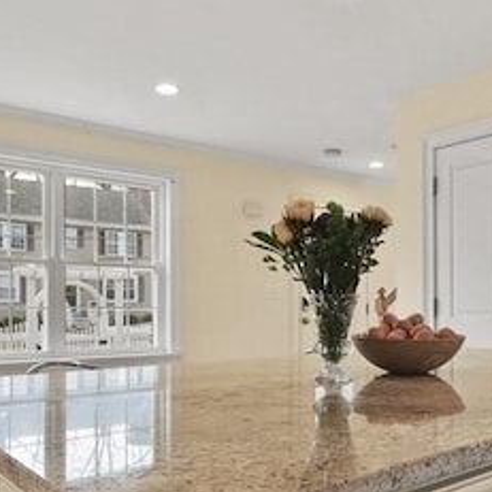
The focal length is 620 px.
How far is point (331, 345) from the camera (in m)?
1.359
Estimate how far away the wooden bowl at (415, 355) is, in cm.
149.8
